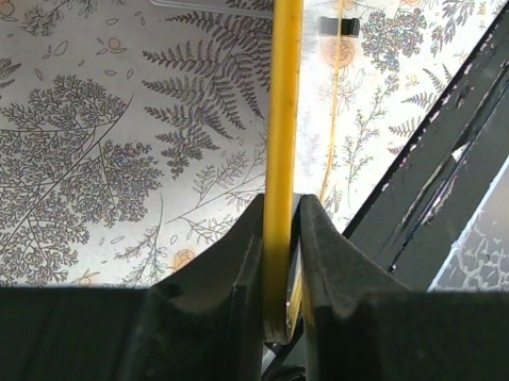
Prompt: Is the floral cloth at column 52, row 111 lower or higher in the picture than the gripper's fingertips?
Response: Higher

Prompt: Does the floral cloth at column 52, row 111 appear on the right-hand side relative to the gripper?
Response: Nope

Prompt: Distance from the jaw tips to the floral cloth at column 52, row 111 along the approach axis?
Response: Roughly 11.5 centimeters

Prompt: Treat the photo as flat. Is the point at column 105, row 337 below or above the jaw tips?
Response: Below

